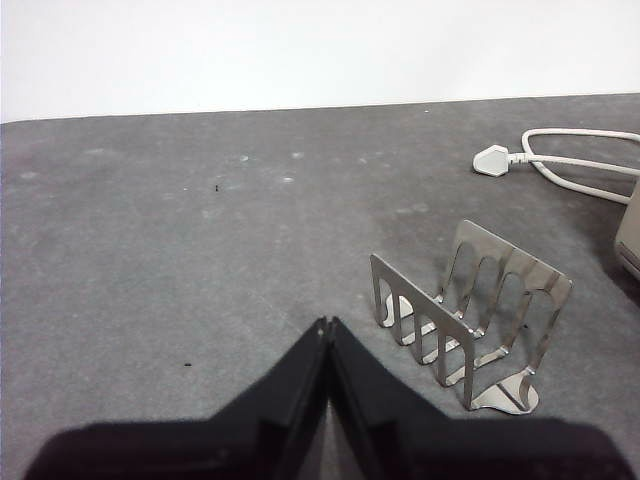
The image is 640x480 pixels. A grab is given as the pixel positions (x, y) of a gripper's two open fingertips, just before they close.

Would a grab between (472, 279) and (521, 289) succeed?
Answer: No

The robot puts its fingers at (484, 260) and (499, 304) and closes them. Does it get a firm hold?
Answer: No

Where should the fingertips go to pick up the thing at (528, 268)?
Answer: [[480, 290], [510, 277]]

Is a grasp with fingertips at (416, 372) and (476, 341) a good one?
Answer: Yes

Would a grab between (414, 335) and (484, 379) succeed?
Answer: No

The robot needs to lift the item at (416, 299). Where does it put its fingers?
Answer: [[385, 357], [470, 325]]

